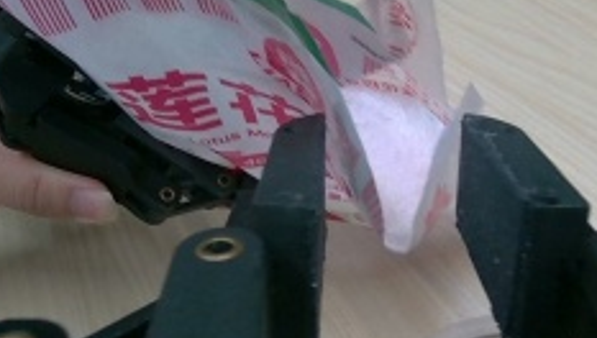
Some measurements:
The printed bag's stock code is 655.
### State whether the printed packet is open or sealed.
open

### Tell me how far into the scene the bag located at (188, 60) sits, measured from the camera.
approximately 14.8 cm

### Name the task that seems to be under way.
handling a bag of white powder or grains

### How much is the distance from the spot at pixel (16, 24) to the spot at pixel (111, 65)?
approximately 7.1 cm

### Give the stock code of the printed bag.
The printed bag's stock code is 655.

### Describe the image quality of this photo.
The photo is low in resolution and somewhat soft and grainy.

